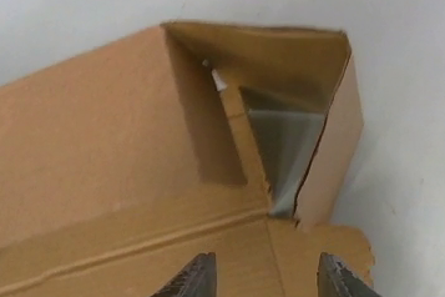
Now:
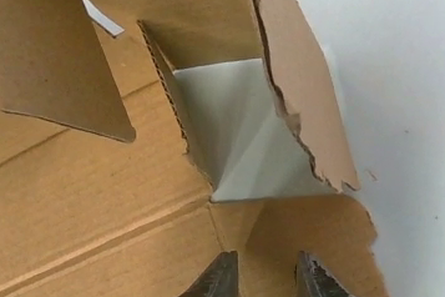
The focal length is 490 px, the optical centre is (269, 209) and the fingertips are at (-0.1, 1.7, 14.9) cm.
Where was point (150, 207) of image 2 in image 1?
[218, 214]
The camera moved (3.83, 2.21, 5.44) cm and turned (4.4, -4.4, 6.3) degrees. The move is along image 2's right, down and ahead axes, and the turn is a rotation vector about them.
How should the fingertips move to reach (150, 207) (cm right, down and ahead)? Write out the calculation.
Match in image 1: (218, 214)
Lens distortion: small
Corrected for the turn = (218, 214) rotated by (-4.4, 4.4, -6.3) degrees = (259, 255)
Disparity in x = 259 − 150 = 109 px
Pixels from centre = 259 − 269 = -10 px
Depth = (focal length × move right − pixels from centre × move ahead) / disparity = (490 × 3.83 − (-10) × 5.44) / 109 = (1876.7 − (-54.4)) / 109 = 1931.1 / 109 = 17.7 cm
Right of the camera = (x − centre x) × depth / focal length = (150 − 269) × 17.7 / 490 = -4.3 cm
Down from the camera = (y − centre y) × depth / focal length = (207 − 209) × 17.7 / 490 = -0.1 cm
Offset = (right, down, depth) − fingertips = (-4.3, -0.1, 17.7) − (-0.1, 1.7, 14.9) = (-4.2, -1.8, 2.8) cm
Between the fingers? no
